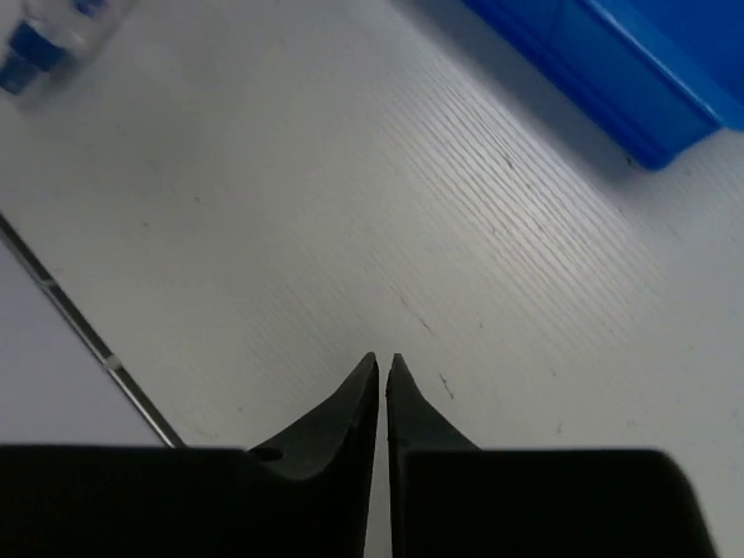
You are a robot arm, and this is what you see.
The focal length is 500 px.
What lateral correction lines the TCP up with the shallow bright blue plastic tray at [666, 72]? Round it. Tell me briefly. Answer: Looks like 4 inches to the right.
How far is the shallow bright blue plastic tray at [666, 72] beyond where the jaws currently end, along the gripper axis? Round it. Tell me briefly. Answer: The shallow bright blue plastic tray at [666, 72]: 4 inches.
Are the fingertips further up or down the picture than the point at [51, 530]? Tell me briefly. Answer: The fingertips are further up in the picture.
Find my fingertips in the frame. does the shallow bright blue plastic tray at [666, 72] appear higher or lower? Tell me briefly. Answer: In the frame, the shallow bright blue plastic tray at [666, 72] appears higher than the fingertips.
